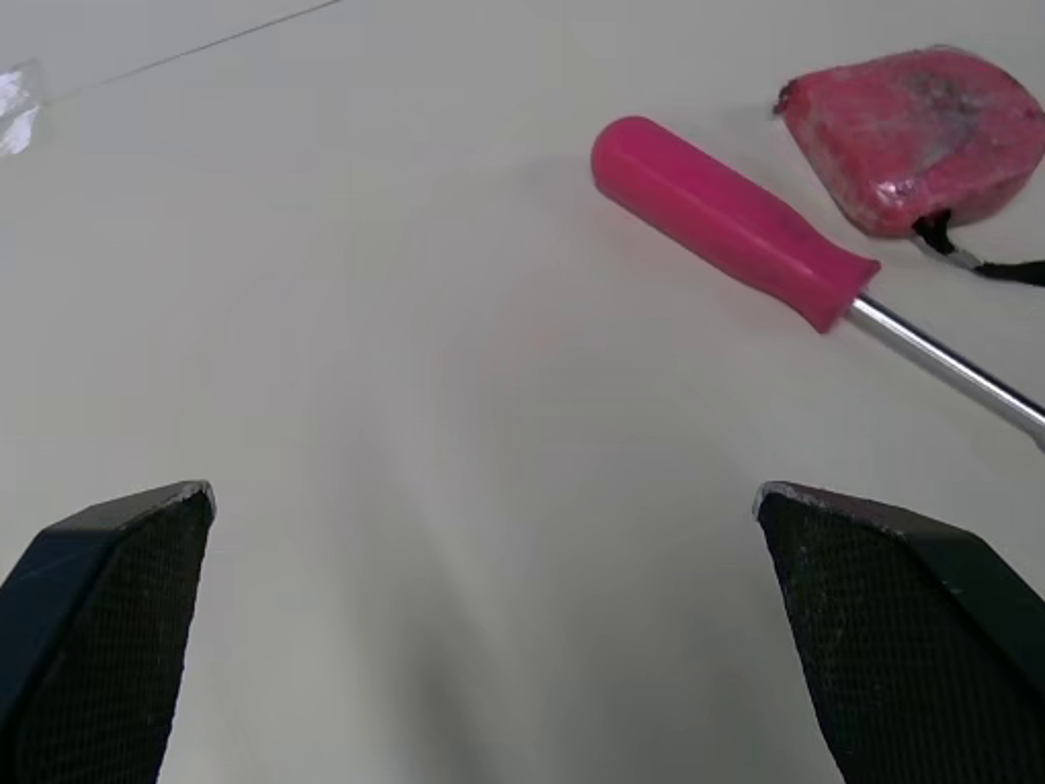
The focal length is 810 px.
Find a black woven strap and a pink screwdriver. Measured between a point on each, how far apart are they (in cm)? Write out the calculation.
Black woven strap: pixel (1035, 273), depth ≈ 21.7 cm
Pink screwdriver: pixel (734, 224), depth ≈ 21.7 cm
Difference in the image plane ≈ 8.3 cm
Depth difference = 21.7 − 21.7 = 0.0 cm
Straight-line distance = √(difference in the image plane² + depth difference²) = √(8.3² + 0.0²) = 8.3 cm
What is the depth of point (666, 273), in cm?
22.9
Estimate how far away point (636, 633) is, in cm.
18.1
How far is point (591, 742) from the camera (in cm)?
17.3
